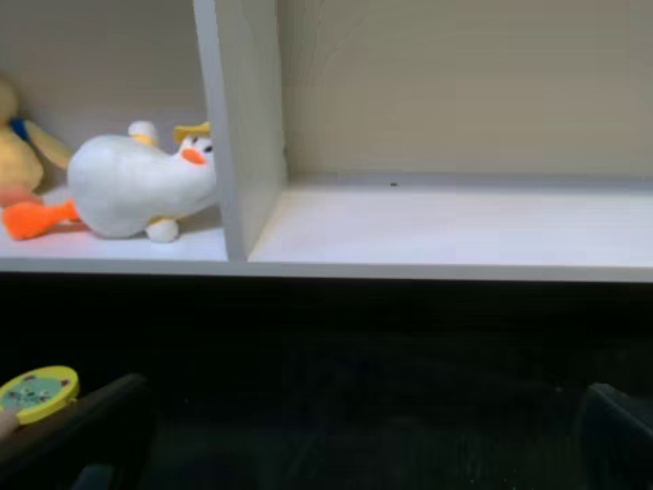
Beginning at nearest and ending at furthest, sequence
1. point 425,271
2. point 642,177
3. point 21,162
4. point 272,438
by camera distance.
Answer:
point 272,438 → point 425,271 → point 21,162 → point 642,177

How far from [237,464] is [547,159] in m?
0.405

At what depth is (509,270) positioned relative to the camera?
0.998ft

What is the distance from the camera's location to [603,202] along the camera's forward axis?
399mm

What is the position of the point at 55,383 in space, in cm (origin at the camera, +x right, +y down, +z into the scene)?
(-18.4, 9.5, 32.0)

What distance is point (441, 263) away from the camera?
309 mm

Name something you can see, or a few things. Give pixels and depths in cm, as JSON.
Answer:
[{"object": "white shelf", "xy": [520, 223], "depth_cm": 36.2}]

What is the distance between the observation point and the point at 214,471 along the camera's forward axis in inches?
10.48

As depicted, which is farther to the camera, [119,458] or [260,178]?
[260,178]

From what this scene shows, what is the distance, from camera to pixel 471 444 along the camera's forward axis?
0.269m

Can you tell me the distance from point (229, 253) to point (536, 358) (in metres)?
0.242

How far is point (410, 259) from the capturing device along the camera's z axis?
0.314 m

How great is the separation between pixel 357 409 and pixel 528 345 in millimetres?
147

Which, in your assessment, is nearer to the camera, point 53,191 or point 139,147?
point 139,147

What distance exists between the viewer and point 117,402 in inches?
3.37

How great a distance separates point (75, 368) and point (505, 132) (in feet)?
1.428

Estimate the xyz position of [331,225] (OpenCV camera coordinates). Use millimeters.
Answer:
(5, -16, 367)

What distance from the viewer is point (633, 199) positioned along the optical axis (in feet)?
1.313
